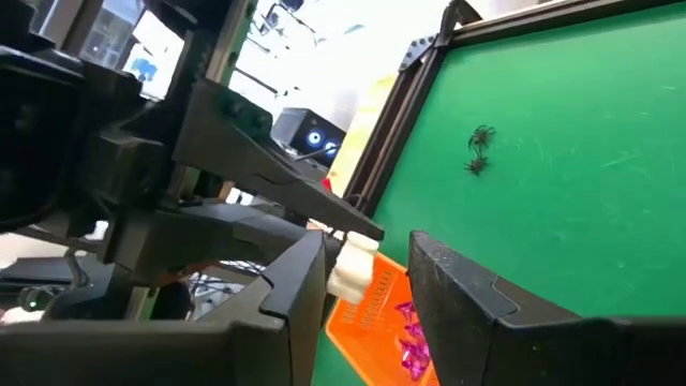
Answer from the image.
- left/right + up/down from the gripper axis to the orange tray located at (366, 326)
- Right: 1.9 cm, then down: 24.7 cm.
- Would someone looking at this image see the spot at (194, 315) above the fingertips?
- No.
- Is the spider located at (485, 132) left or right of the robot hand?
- Right.
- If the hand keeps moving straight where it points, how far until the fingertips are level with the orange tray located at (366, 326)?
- 24.4 cm.
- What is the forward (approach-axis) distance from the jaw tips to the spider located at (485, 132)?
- 31.4 cm.
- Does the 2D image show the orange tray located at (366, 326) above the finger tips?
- No.
